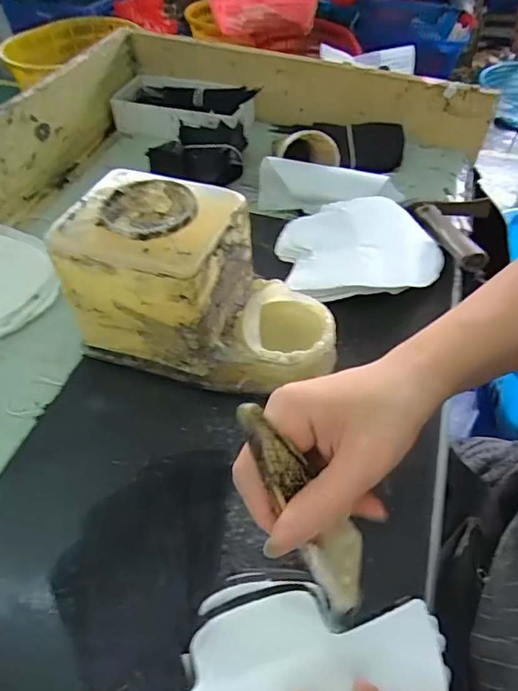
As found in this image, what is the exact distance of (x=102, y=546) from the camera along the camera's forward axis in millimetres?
309

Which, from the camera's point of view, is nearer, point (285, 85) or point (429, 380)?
point (429, 380)

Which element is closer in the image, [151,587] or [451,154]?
[151,587]

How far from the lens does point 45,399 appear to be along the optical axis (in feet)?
1.433

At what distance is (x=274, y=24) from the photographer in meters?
2.440

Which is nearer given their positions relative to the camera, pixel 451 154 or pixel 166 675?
pixel 166 675

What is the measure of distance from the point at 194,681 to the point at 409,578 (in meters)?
0.437

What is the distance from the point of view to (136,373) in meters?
0.414

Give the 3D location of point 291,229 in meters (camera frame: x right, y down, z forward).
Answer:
(0.035, -0.123, 0.537)

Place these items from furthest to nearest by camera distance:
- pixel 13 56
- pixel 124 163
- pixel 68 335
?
pixel 13 56 > pixel 124 163 > pixel 68 335

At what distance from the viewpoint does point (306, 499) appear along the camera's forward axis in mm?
213

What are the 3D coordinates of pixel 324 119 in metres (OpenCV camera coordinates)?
(0.102, -0.350, 0.786)

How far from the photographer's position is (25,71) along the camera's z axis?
216.5 cm

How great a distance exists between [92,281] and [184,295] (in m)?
0.073

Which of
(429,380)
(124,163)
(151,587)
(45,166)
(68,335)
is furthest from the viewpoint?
(124,163)

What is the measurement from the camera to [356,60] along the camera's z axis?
69.9 cm

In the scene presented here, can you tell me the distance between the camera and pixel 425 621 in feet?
0.883

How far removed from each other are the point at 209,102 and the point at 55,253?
0.501 m

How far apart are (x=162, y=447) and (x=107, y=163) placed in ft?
1.651

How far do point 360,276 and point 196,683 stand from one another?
1.119 ft

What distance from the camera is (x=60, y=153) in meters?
0.684

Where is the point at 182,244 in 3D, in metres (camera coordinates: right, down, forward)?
(-0.050, -0.066, 0.332)

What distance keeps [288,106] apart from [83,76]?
0.958 ft
